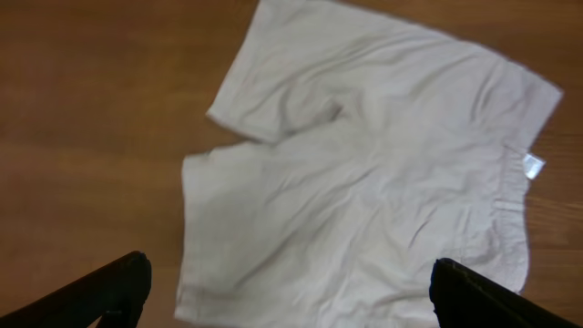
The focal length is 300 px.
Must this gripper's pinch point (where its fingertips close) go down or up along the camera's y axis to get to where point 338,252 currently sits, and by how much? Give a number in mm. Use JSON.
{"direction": "down", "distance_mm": 105}

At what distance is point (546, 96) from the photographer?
20.43 inches

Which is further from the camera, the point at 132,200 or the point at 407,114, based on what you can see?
the point at 407,114

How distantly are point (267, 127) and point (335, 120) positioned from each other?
0.114m

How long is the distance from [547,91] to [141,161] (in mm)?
708

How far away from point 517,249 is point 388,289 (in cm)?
22.9

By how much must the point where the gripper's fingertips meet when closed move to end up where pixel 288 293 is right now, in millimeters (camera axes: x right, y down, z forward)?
(-6, 166, 362)

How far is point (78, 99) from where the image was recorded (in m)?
0.478

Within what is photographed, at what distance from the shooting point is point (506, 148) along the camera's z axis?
504 millimetres

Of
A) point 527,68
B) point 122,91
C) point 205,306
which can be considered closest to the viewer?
point 205,306

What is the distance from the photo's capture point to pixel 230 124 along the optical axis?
0.484 meters

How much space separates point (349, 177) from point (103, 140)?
0.401m

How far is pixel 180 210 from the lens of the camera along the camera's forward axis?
0.464m

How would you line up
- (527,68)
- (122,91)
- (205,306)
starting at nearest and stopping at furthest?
(205,306)
(122,91)
(527,68)

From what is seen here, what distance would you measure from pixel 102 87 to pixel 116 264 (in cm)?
50.5

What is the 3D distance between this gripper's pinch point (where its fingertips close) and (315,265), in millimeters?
391

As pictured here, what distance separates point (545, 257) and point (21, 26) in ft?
3.111

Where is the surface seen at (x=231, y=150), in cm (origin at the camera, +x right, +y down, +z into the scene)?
(-9.9, -2.3, 47.9)

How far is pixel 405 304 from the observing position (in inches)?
17.43

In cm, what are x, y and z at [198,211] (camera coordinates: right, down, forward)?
(-14.9, 7.4, 46.5)

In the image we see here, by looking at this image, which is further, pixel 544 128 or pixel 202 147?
pixel 544 128

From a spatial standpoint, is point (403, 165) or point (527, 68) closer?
point (403, 165)

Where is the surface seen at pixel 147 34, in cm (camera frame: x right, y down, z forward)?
(-24.7, -22.1, 49.7)

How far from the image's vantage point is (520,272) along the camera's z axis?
1.569 feet

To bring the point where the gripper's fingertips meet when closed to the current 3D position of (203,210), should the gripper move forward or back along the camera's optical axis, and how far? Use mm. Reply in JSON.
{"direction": "forward", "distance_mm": 371}

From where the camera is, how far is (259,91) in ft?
1.620

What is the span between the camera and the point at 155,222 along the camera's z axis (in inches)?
18.10
